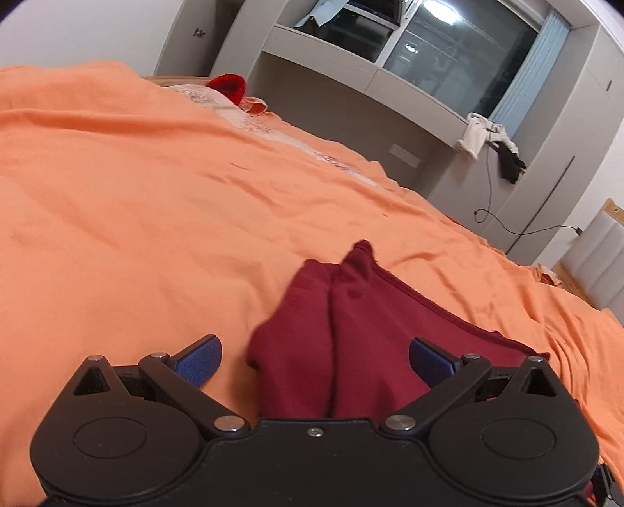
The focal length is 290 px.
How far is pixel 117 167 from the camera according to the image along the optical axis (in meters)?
0.236

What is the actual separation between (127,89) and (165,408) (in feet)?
1.735

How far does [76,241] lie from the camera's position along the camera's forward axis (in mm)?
140

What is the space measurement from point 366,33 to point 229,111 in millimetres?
1841

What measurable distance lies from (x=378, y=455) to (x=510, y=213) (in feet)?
6.624

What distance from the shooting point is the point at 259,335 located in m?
0.138

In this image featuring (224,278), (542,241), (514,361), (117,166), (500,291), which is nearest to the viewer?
(224,278)

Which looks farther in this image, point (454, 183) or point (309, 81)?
point (309, 81)

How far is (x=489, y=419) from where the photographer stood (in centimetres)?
5.5

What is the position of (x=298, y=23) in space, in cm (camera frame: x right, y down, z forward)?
(-11.4, -161.7, 141.5)

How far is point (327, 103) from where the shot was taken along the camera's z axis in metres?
1.917

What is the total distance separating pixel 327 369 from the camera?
0.491ft

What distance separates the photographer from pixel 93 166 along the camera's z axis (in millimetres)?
213

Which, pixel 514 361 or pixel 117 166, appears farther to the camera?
pixel 514 361

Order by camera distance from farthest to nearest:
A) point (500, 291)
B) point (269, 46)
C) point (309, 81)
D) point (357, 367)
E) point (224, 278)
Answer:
point (309, 81), point (269, 46), point (500, 291), point (224, 278), point (357, 367)

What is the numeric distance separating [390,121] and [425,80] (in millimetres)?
594

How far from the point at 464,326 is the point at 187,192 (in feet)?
1.120

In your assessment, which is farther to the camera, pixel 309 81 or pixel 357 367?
pixel 309 81

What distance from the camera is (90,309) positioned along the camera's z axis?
116 mm

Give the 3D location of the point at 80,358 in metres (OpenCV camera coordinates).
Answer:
(-0.104, 0.040, 0.093)

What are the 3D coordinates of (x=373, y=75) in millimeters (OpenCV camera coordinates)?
(324, -1092, 1363)

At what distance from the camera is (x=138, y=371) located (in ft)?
0.273

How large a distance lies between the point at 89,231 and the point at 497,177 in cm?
192.3
